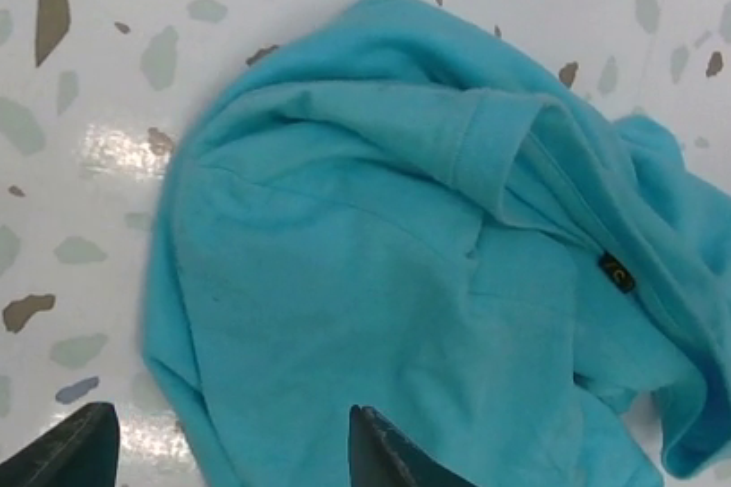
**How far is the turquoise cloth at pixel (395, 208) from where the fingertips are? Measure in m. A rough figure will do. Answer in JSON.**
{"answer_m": 0.11}

